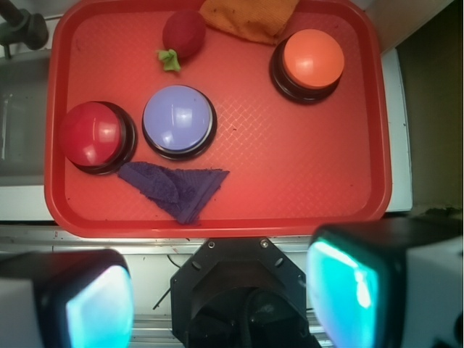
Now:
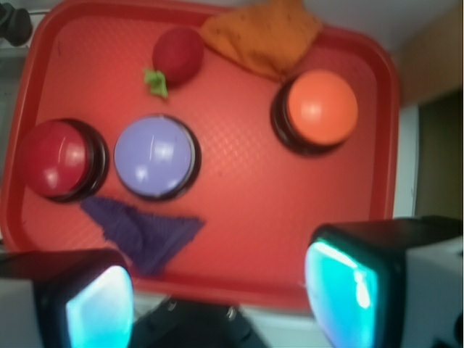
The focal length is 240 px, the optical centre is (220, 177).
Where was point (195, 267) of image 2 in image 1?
[225, 213]
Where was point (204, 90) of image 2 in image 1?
[210, 61]
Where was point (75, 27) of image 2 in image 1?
[89, 25]
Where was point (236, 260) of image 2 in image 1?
[260, 202]
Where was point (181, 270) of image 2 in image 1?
[214, 216]
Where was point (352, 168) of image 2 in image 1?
[348, 110]
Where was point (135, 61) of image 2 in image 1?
[146, 46]
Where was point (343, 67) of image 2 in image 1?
[325, 26]
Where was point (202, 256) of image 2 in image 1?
[230, 202]
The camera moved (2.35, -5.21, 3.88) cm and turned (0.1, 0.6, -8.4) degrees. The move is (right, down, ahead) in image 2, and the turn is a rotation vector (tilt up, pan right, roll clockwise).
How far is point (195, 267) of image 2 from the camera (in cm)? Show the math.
Same point in image 1: (225, 213)
Lens distortion: small
With the camera's turn undone = (225, 213) rotated by (-0.1, -0.6, 8.4) degrees = (217, 214)
Parallax in y = 214 − 267 = -53 px
Pixels from centre = 214 − 177 = 37 px
Depth = (focal length × move down − pixels from centre × move ahead) ÷ parallax = (240 × (-5.21) − 37 × 3.88) ÷ (-53) = (-1250.4 − 143.56) ÷ (-53) = -1393.96 ÷ (-53) = 26.3 cm
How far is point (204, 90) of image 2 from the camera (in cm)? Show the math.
Same point in image 1: (210, 61)
Lens distortion: small
With the camera's turn undone = (210, 61) rotated by (-0.1, -0.6, 8.4) degrees = (225, 61)
Parallax in y = 61 − 90 = -29 px
Pixels from centre = 61 − 177 = -116 px
Depth = (focal length × move down − pixels from centre × move ahead) ÷ parallax = (240 × (-5.21) − (-116) × 3.88) ÷ (-29) = (-1250.4 − (-450.08)) ÷ (-29) = -800.32 ÷ (-29) = 27.6 cm
